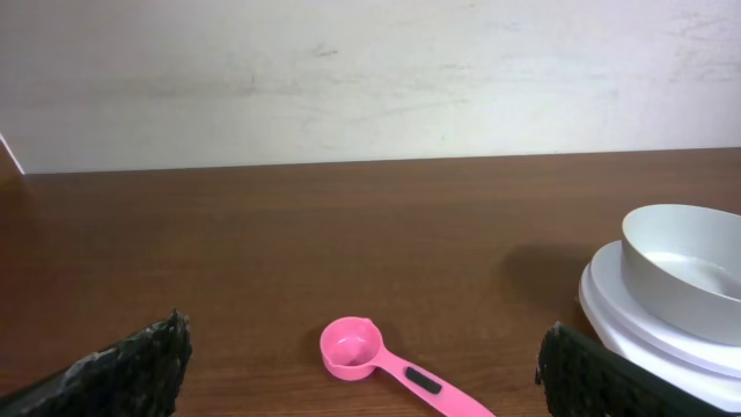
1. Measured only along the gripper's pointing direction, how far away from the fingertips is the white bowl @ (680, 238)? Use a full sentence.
For the fingertips to be even with the white bowl @ (680, 238), the arm must advance 7.9 in.
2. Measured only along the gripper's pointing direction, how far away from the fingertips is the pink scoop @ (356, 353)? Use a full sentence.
For the fingertips to be even with the pink scoop @ (356, 353), the arm must advance 5.6 in.
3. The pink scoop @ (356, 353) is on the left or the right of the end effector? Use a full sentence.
In the photo, the pink scoop @ (356, 353) is found to the left of the gripper.
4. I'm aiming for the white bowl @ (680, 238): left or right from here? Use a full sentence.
Relative to my fingers, the white bowl @ (680, 238) is on my right.
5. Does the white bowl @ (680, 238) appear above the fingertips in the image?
Yes.
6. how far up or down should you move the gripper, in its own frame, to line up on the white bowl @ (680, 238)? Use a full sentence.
For the arm to point straight at the white bowl @ (680, 238), its up/down shift in the gripper's own frame is 3.4 in down.
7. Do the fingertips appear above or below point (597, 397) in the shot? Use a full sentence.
In the shot, the fingertips are above point (597, 397).
